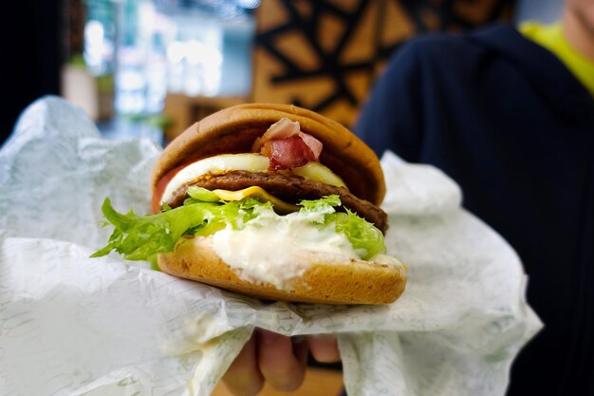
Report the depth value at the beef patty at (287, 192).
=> 275 millimetres
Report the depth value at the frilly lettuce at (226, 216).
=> 264 millimetres
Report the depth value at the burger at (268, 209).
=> 265 millimetres
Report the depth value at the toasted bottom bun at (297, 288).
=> 249 millimetres
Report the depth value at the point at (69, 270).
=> 278 millimetres
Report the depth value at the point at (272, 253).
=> 250 millimetres
